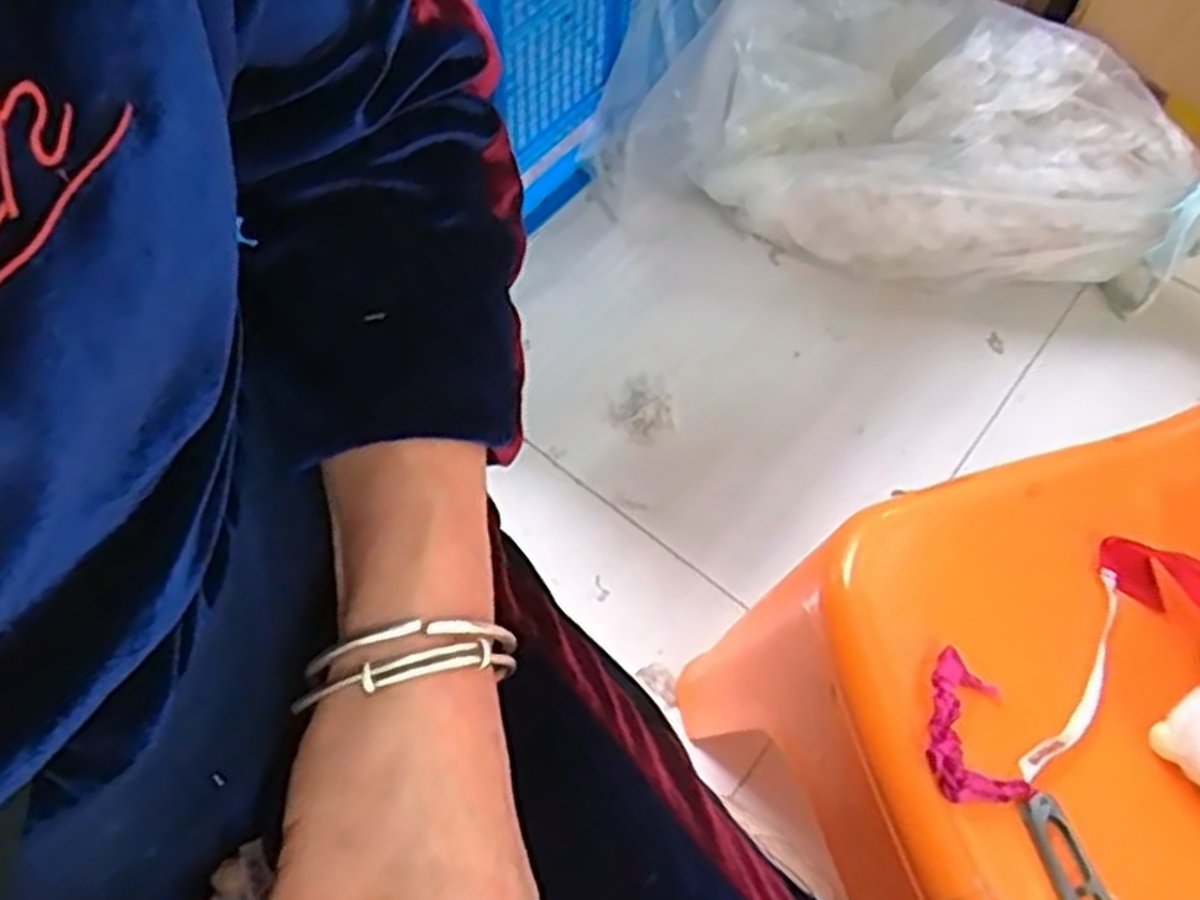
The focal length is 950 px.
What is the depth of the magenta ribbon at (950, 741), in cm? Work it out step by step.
Edges: (947, 646), (1007, 804)
Physical size ≈ 7.9 cm
Size in the image = √((1007 - 947)² + (804 - 646)²) = 169 px
Distance = focal length · physical size / size in the image = 950 · 7.9 / 169 = 44.4 cm
